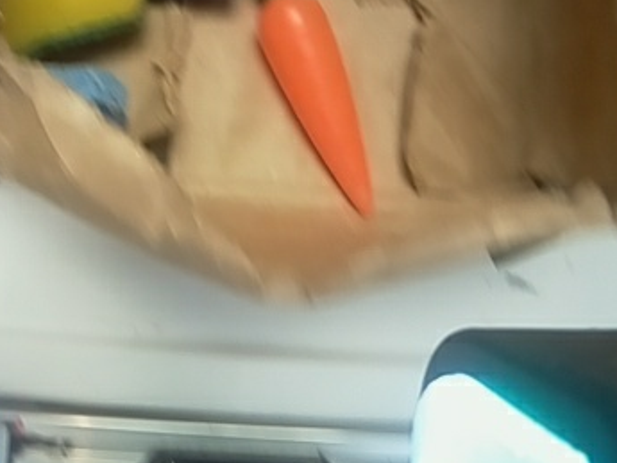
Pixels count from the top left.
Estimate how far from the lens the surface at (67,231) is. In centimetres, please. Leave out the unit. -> 24.3
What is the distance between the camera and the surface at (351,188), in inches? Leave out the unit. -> 10.1
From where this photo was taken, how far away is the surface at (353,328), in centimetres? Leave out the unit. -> 26.6
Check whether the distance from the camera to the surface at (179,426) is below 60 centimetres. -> yes
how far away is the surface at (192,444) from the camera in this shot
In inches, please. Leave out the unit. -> 10.0
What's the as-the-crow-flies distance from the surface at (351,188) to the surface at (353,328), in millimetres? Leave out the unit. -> 60
